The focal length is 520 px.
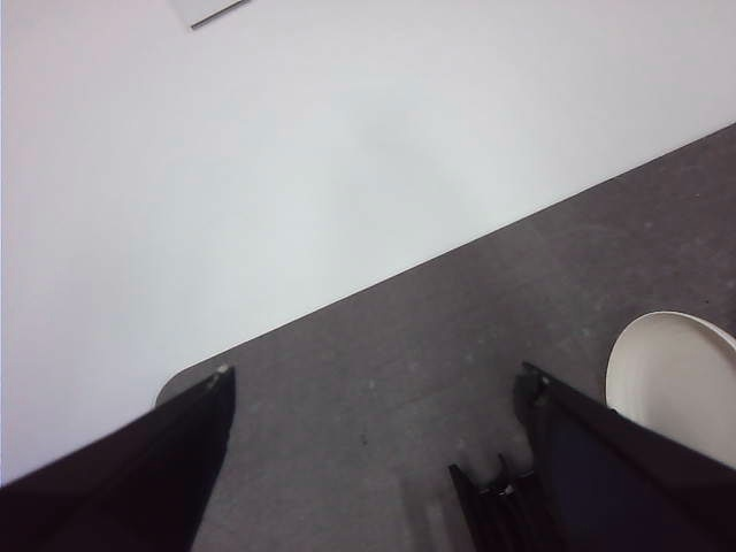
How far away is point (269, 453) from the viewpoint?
2.391 feet

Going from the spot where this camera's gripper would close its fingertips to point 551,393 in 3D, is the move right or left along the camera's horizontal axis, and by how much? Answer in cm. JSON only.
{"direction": "right", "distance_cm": 3.7}

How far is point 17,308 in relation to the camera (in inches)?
31.51

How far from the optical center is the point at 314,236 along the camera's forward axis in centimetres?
83.2

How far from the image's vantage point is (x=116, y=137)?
2.264 feet

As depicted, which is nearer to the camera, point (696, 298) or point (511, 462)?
point (511, 462)

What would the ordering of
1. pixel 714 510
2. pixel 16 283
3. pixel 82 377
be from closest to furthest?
pixel 714 510 < pixel 16 283 < pixel 82 377

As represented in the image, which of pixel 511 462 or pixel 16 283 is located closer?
pixel 511 462

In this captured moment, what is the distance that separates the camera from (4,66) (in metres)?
0.622

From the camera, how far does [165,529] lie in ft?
0.311

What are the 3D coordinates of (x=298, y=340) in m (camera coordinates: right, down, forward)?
(-0.131, 0.107, 0.871)

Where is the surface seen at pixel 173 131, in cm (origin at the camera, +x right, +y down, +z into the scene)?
(-27.1, -19.4, 69.9)

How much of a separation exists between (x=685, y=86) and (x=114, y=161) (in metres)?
0.840

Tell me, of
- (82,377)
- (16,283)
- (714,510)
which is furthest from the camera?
(82,377)

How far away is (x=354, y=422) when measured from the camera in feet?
2.338

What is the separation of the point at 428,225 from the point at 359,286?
16.1 cm

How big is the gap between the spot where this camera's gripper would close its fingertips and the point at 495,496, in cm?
48.4

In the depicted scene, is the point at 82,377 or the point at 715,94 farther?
the point at 82,377

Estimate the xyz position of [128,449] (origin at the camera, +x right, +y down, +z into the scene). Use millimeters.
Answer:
(-42, 29, 88)

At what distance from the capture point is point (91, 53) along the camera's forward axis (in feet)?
2.076

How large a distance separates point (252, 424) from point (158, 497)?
0.723 m

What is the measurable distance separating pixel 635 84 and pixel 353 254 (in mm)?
498

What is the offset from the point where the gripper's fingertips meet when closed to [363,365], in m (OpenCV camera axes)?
(-0.019, 0.106, 0.647)

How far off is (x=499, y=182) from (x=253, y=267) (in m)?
0.419

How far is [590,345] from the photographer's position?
0.666m

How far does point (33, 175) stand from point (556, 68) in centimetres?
72.8

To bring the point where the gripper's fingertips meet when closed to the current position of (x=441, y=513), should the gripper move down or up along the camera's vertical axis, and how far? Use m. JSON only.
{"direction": "down", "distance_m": 0.237}
